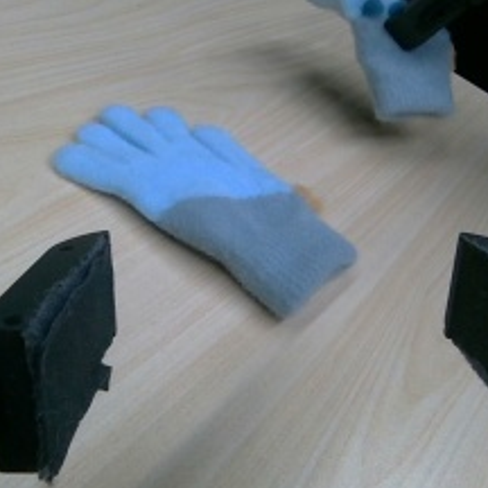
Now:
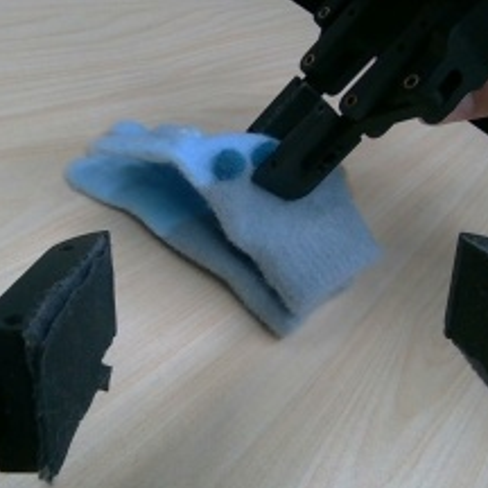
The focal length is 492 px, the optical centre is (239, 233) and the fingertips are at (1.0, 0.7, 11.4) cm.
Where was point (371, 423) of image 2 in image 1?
[378, 406]
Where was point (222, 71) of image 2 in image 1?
[217, 47]
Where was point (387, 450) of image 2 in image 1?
[396, 433]
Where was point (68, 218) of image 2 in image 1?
[56, 206]
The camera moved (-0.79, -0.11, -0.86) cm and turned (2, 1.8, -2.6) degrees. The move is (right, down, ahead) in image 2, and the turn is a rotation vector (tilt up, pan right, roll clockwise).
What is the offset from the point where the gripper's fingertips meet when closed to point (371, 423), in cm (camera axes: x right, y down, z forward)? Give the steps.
Same point in image 1: (378, 406)
Lens distortion: small
Corrected for the turn = (378, 406) rotated by (-2, -1.8, 2.6) degrees = (355, 430)
Shift in x = 355 − 371 = -16 px
Pixels from centre = 355 − 239 = 116 px
Depth = (focal length × move right − pixels from centre × move ahead) ÷ shift = (492 × (-0.79) − 116 × (-0.86)) ÷ (-16) = (-388.68 − (-99.76)) ÷ (-16) = -288.92 ÷ (-16) = 18.1 cm
Right of the camera = (x − centre x) × depth ÷ focal length = (371 − 239) × 18.1 ÷ 492 = 4.9 cm
Down from the camera = (y − centre y) × depth ÷ focal length = (423 − 233) × 18.1 ÷ 492 = 7.0 cm
Offset = (right, down, depth) − fingertips = (4.9, 7.0, 18.1) − (1.0, 0.7, 11.4) = (3.9, 6.3, 6.7) cm
Is that point where the fingertips would close? no
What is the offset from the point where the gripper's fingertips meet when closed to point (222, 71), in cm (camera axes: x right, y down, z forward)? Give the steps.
Same point in image 1: (217, 47)
Lens distortion: small
Corrected for the turn = (217, 47) rotated by (-2, -1.8, 2.6) degrees = (210, 65)
Shift in x = 210 − 222 = -12 px
Pixels from centre = 210 − 239 = -29 px
Depth = (focal length × move right − pixels from centre × move ahead) ÷ shift = (492 × (-0.79) − (-29) × (-0.86)) ÷ (-12) = (-388.68 − 24.94) ÷ (-12) = -413.62 ÷ (-12) = 34.5 cm
Right of the camera = (x − centre x) × depth ÷ focal length = (222 − 239) × 34.5 ÷ 492 = -1.2 cm
Down from the camera = (y − centre y) × depth ÷ focal length = (71 − 233) × 34.5 ÷ 492 = -11.4 cm
Offset = (right, down, depth) − fingertips = (-1.2, -11.4, 34.5) − (1.0, 0.7, 11.4) = (-2.2, -12.1, 23.1) cm
Is that point where the fingertips would close? no
